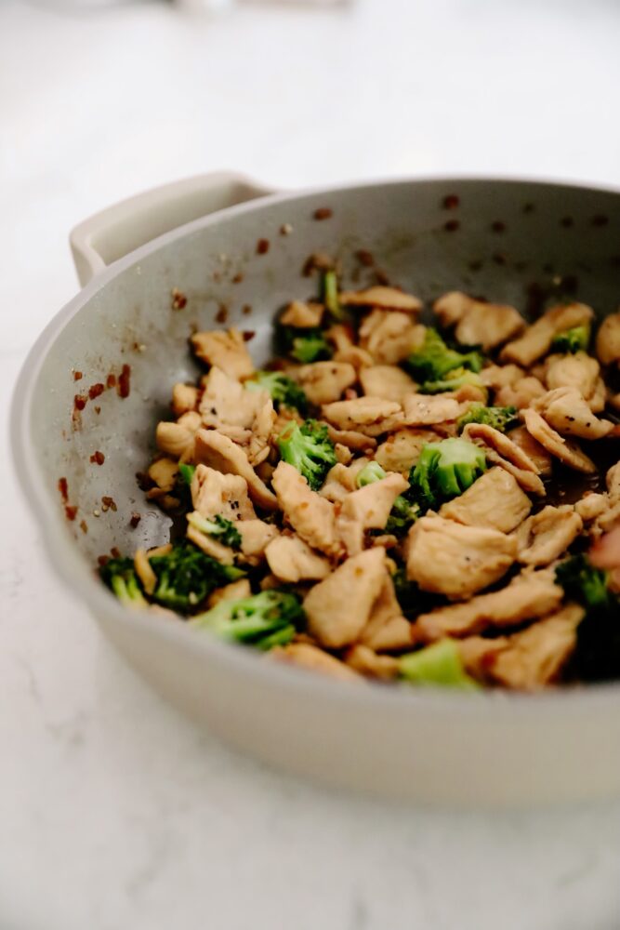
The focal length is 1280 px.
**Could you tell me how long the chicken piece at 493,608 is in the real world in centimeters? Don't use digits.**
four centimetres

